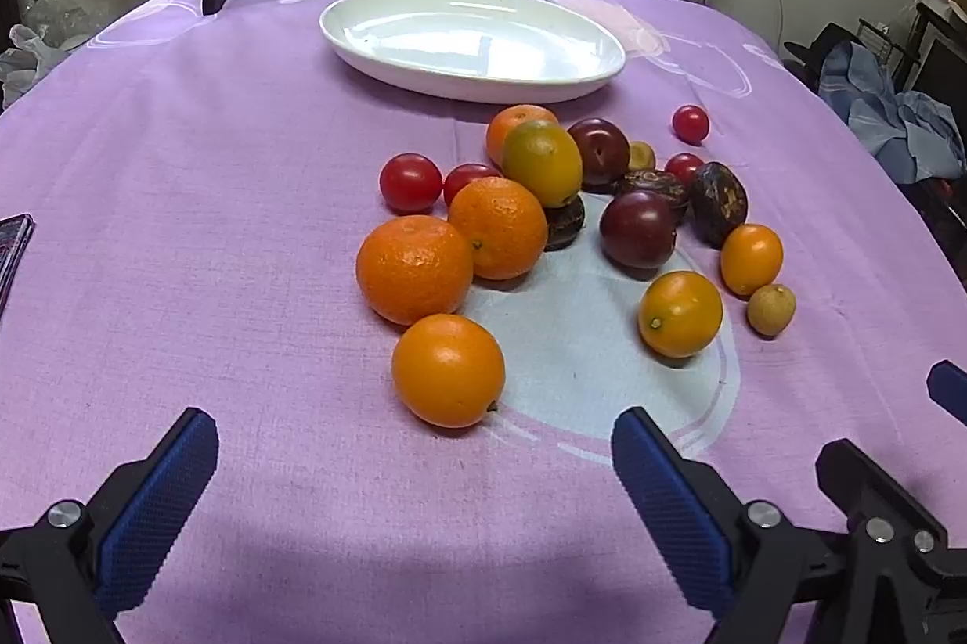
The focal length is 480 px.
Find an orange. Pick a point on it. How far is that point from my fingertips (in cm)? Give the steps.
Where the fingertips would meet: pixel (412, 405), depth: about 13.1 cm
Orange: pixel (413, 268), depth: about 17.4 cm
Ahead = object depth - fingertip depth = 17.4 - 13.1 = 4.3 cm
Right of the fingertips: about 0.0 cm
Down from the fingertips: about -3.9 cm
Total distance = sqrt(ahead^2 + right^2 + down^2) = sqrt(4.3^2 + 0.0^2 + (-3.9)^2) = 5.8 cm
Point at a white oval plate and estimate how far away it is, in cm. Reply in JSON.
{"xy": [479, 44], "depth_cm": 39.0}
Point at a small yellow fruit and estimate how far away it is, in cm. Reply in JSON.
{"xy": [770, 310], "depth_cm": 18.7}
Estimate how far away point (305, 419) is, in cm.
16.7
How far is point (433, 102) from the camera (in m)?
0.318
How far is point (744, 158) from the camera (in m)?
0.310
